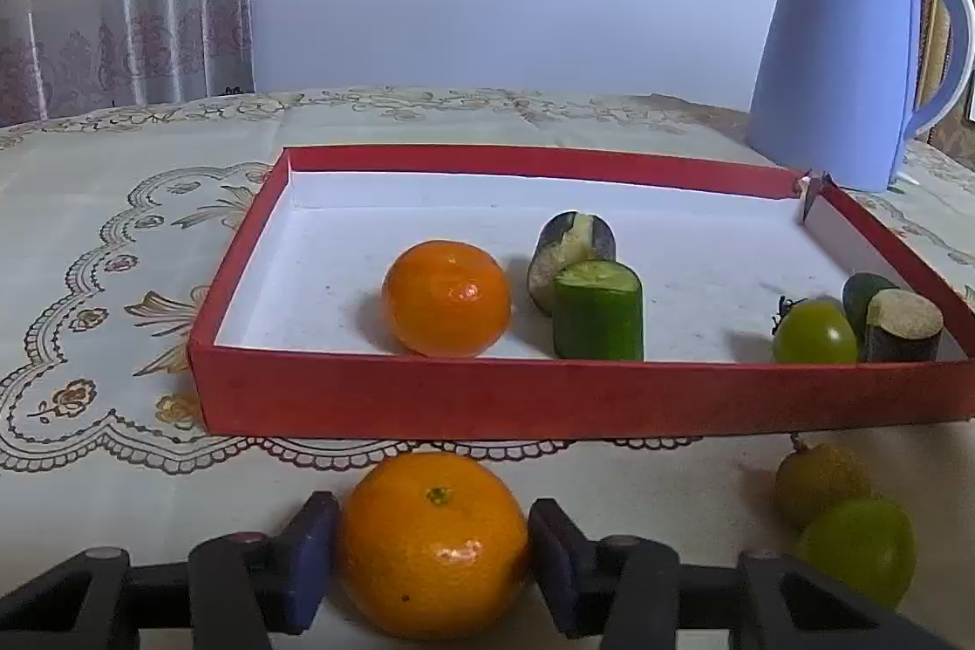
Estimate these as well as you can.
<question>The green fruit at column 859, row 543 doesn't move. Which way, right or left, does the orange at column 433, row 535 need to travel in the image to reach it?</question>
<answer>Right</answer>
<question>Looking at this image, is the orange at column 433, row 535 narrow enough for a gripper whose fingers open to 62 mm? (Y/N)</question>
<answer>Y</answer>
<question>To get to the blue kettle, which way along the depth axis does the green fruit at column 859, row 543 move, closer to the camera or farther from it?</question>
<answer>Farther</answer>
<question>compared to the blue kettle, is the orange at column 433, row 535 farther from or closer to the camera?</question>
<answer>Closer</answer>
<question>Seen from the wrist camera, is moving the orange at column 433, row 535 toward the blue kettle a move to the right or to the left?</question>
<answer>Right</answer>
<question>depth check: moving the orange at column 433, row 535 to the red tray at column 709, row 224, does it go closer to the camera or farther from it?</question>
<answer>Farther</answer>
